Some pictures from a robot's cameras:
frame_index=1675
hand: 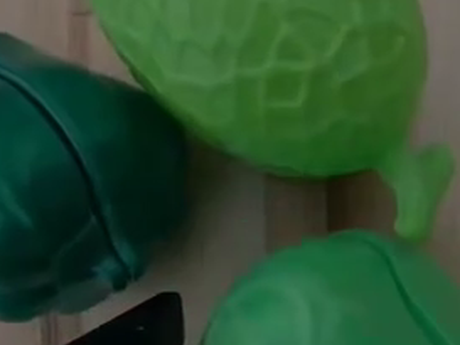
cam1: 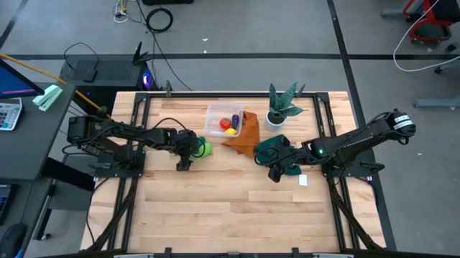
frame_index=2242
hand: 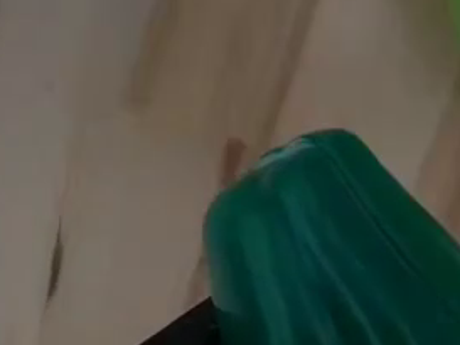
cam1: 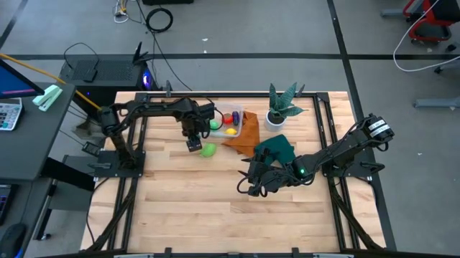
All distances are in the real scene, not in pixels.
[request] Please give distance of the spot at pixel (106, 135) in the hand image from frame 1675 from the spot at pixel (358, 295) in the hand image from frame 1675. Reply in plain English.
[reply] Best guess: 4.8 cm.
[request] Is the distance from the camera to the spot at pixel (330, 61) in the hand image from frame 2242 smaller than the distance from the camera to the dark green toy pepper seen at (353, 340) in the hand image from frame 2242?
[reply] No.
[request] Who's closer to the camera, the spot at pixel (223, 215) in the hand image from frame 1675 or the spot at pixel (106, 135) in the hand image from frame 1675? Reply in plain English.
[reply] The spot at pixel (106, 135) in the hand image from frame 1675.
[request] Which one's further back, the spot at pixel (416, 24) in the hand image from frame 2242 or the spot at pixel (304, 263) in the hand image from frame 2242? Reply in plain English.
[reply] The spot at pixel (416, 24) in the hand image from frame 2242 is more distant.
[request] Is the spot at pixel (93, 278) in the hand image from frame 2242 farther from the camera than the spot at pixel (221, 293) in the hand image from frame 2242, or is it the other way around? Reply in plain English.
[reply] I think the spot at pixel (93, 278) in the hand image from frame 2242.
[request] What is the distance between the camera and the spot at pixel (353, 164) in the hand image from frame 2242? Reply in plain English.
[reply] Around 7.5 cm.
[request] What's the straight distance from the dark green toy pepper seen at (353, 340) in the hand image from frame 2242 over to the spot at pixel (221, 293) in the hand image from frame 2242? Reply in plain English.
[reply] Best guess: 2.0 cm.
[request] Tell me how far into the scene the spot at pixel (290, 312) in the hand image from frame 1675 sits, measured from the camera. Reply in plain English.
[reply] Looks like 7.6 cm.
